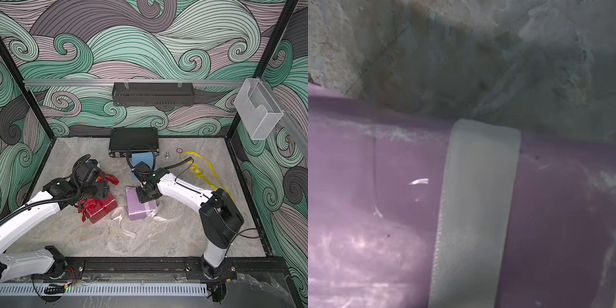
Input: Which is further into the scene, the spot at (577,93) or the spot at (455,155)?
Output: the spot at (577,93)
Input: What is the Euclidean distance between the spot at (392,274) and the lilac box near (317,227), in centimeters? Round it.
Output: 3 centimeters
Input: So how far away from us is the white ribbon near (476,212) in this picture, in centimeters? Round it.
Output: 9 centimeters
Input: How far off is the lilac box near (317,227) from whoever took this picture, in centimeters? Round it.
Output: 9 centimeters
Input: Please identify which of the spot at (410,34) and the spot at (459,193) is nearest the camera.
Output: the spot at (459,193)
